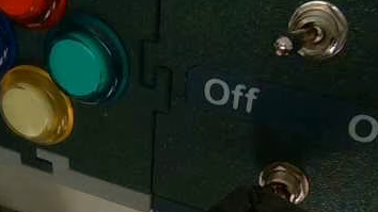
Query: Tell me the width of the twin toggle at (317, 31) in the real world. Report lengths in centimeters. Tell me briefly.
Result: The physical width of the twin toggle at (317, 31) comes out to 1.7 cm.
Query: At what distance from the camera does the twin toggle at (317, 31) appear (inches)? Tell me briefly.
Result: Relative to the camera, the twin toggle at (317, 31) sits at a depth of 5.2 in.
